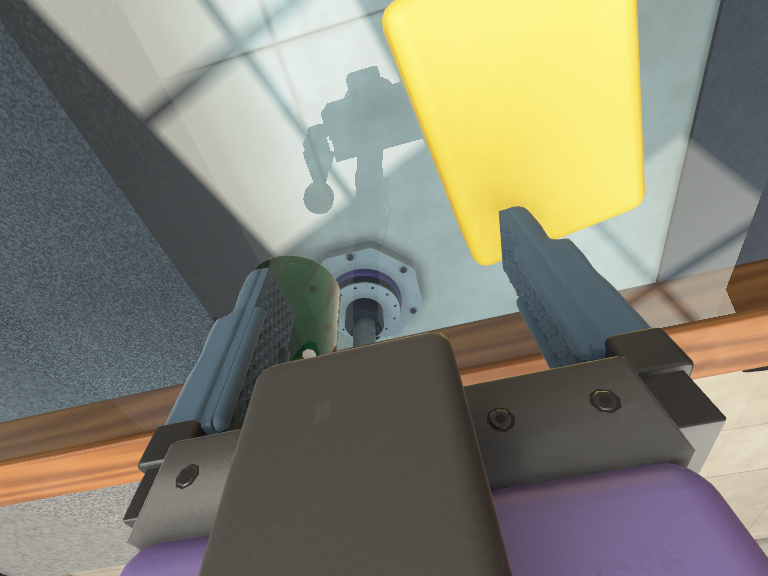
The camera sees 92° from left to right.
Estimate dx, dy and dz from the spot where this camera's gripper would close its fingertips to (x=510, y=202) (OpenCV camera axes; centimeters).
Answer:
(6.0, -3.3, 2.2)

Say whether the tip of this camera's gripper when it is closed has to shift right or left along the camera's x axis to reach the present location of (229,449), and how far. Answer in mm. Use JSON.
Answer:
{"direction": "left", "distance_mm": 33}

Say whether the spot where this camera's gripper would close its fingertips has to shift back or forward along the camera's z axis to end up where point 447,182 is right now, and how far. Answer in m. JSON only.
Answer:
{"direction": "forward", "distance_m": 0.019}

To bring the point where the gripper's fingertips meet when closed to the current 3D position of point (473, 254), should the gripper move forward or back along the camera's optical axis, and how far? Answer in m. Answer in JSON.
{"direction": "forward", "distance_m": 0.044}

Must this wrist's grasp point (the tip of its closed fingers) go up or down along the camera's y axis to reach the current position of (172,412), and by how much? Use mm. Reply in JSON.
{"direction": "down", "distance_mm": 43}

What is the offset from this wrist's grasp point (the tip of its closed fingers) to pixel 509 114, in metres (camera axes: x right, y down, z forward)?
(0.051, -0.064, -0.002)

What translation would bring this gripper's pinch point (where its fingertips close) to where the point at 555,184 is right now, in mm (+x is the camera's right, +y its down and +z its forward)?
(80, -40, 18)

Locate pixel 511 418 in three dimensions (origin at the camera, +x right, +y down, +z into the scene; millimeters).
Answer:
(22, 23, 65)

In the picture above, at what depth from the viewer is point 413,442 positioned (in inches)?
1.67

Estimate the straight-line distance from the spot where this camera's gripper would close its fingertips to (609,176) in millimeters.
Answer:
114

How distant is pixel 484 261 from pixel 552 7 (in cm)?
11.0

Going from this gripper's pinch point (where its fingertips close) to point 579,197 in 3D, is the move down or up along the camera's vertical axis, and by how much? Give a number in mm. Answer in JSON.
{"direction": "up", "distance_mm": 35}

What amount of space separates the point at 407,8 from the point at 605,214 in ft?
0.434

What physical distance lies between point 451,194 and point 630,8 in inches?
3.67

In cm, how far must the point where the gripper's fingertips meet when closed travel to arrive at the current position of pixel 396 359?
10.7

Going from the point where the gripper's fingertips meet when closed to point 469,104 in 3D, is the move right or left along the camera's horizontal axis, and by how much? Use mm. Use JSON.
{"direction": "right", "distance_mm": 34}

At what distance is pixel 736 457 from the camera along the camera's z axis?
1973mm

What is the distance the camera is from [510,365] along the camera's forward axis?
1.047 ft

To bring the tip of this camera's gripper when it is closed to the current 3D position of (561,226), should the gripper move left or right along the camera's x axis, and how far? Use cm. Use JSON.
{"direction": "right", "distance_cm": 8.9}

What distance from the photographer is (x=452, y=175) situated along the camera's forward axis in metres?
0.172
